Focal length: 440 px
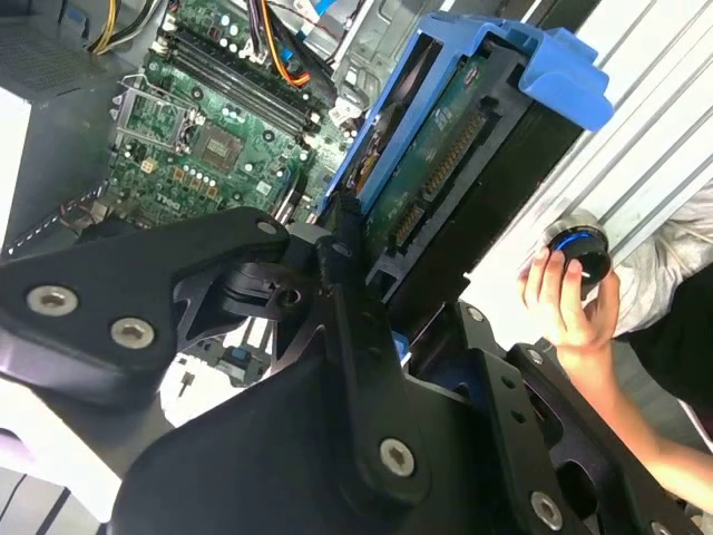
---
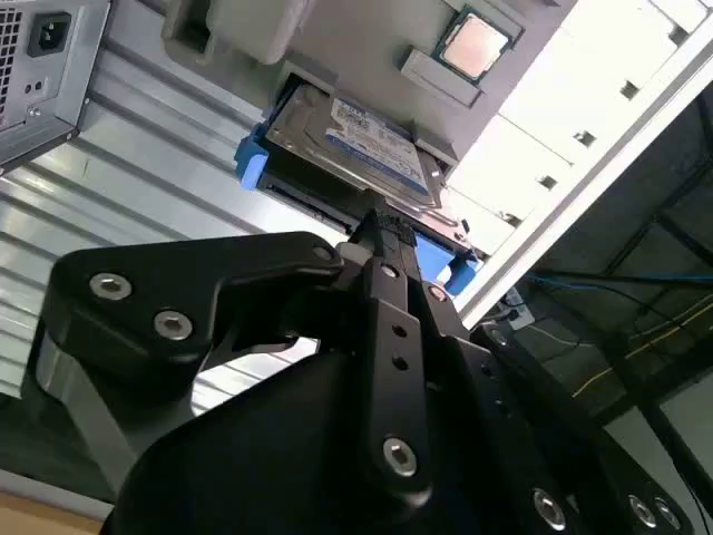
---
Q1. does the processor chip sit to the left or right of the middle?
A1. right

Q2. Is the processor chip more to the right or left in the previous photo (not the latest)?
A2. left

